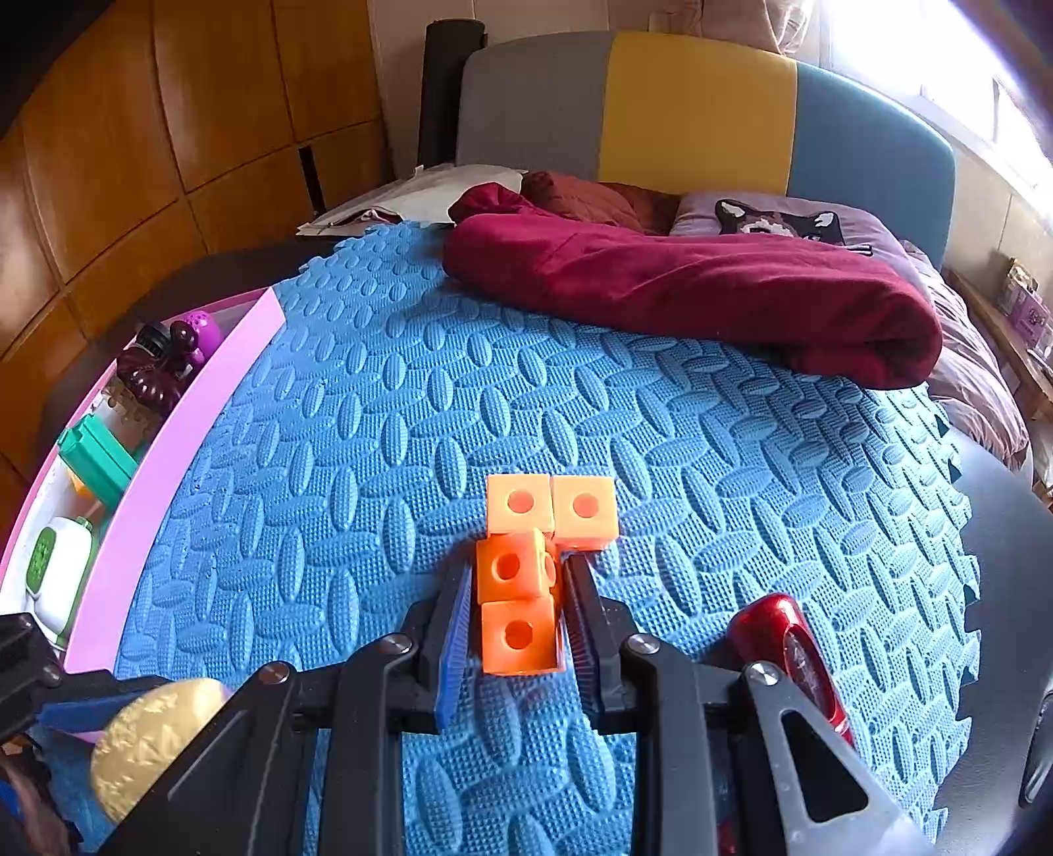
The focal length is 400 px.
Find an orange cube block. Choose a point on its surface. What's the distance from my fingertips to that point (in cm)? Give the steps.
Where the fingertips would meet: at (520, 570), depth ≈ 12.9 cm
Orange cube block: at (583, 500), depth ≈ 12.3 cm
Forward = object depth - fingertip depth = 12.3 - 12.9 = -0.6 cm
Right of the fingertips ≈ 1.9 cm
Down from the fingertips ≈ -2.4 cm
Total distance = sqrt(forward^2 + right^2 + down^2) = sqrt((-0.6)^2 + 1.9^2 + (-2.4)^2) = 3.1 cm
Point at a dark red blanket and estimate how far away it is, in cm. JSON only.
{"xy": [835, 310], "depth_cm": 14.7}
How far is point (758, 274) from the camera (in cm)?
16.6
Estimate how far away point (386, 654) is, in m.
0.074
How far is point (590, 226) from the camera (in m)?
0.259
